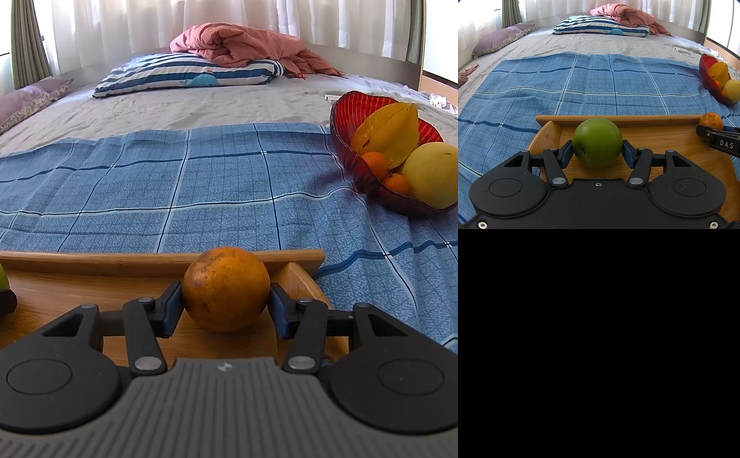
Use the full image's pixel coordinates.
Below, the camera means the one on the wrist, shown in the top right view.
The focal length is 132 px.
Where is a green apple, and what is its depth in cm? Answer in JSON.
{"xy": [597, 142], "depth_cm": 12.1}
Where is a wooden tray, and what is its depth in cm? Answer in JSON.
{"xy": [666, 137], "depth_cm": 19.0}
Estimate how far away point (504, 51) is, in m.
0.630
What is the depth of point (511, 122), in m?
0.209
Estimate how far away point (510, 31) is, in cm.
83.8
